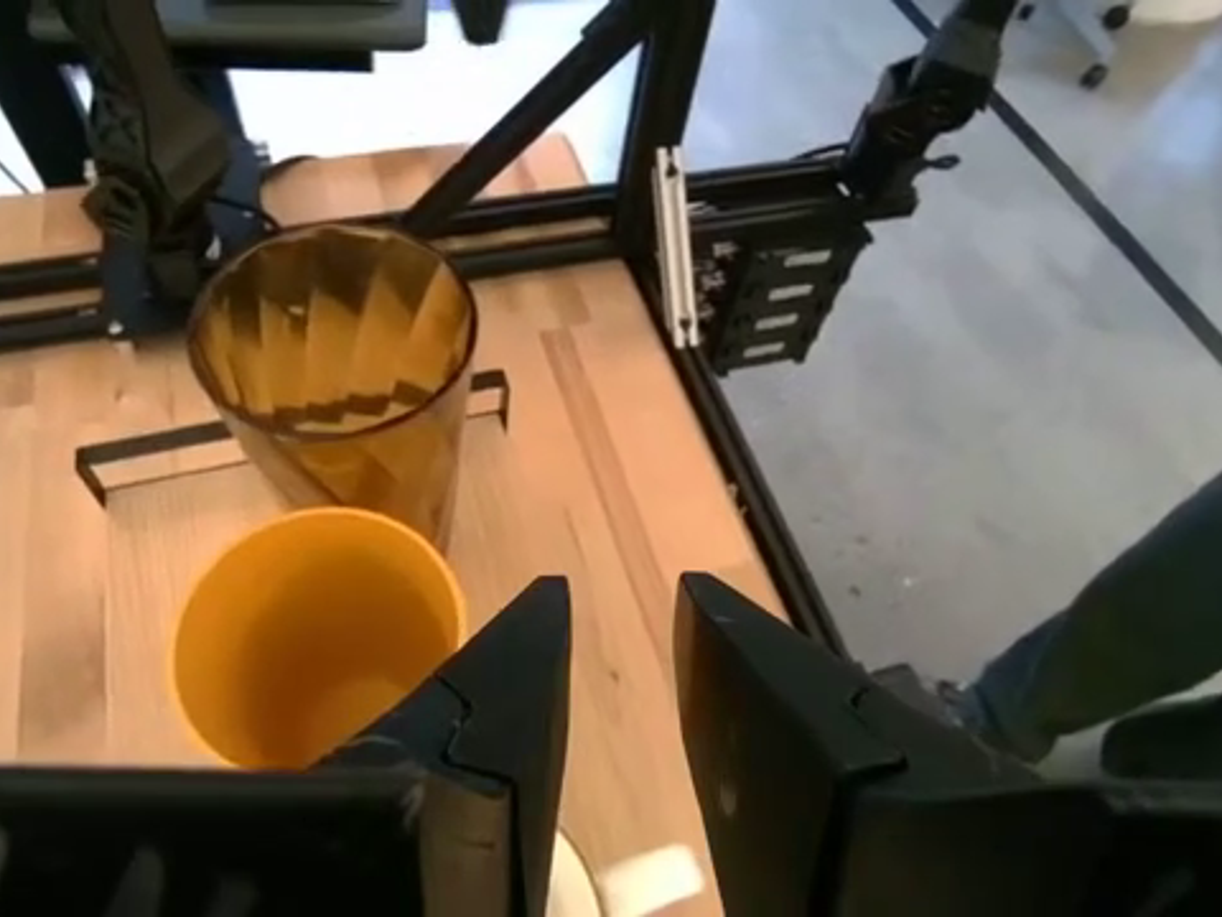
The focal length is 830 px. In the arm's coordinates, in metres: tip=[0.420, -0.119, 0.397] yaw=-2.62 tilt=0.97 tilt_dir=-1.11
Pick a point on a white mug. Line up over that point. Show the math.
White mug: at (635, 877)
Where the gripper would land: below the picture
Offset right in the picture ≈ 0.064 m
Offset up in the picture ≈ 0.030 m
Picture right, in the arm's axes = (cos(yaw), sin(yaw)) = (cos(-2.62), sin(-2.62)) = (-0.867, -0.498)
Picture up, in the arm's axes = (-sin(yaw), cos(yaw)) = (0.498, -0.867)
Move = offset right · picture right + offset up · picture up = 0.064 · (-0.867, -0.498) + 0.030 · (0.498, -0.867) = (-0.041, -0.058) m
Target = tip + move = (0.420, -0.119) + (-0.041, -0.058) = (0.379, -0.177) m
Length of the move = √((-0.041)² + (-0.058)²) = 0.071 m
Lined up to begin with (within 0.02 m)? 0.071 ≥ 0.02, so no
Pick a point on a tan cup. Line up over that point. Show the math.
Tan cup: at (319, 635)
Where the gripper would land: below the picture
Offset right in the picture ≈ -0.080 m
Offset up in the picture ≈ 0.075 m
Picture right, in the arm's axes = (cos(yaw), sin(yaw)) = (cos(-2.62), sin(-2.62)) = (-0.867, -0.498)
Picture up, in the arm's axes = (-sin(yaw), cos(yaw)) = (0.498, -0.867)
Move = offset right · picture right + offset up · picture up = -0.080 · (-0.867, -0.498) + 0.075 · (0.498, -0.867) = (0.107, -0.025) m
Target = tip + move = (0.420, -0.119) + (0.107, -0.025) = (0.527, -0.144) m
Length of the move = √(0.107² + (-0.025)²) = 0.110 m
Lined up to begin with (within 0.02 m)? 0.110 ≥ 0.02, so no
